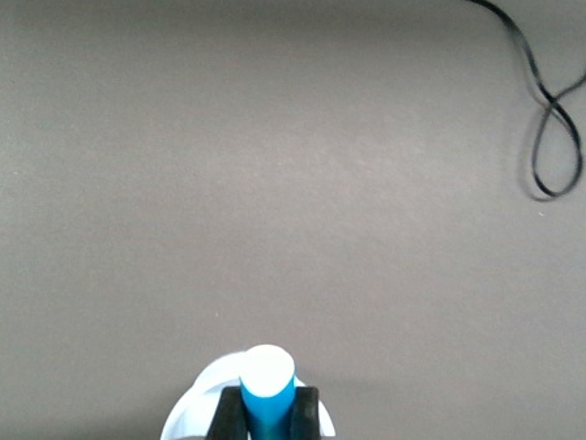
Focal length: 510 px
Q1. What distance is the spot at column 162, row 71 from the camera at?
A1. about 37.2 cm

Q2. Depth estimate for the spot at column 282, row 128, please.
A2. about 37.4 cm

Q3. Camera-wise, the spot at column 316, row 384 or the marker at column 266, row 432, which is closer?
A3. the marker at column 266, row 432

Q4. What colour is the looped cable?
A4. The cable is black.

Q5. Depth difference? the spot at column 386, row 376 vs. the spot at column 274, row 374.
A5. about 20.9 cm

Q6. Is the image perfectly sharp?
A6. No, it looks a little soft and grainy.

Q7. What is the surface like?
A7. It is a plain, flat, greyish surface that is mostly empty.

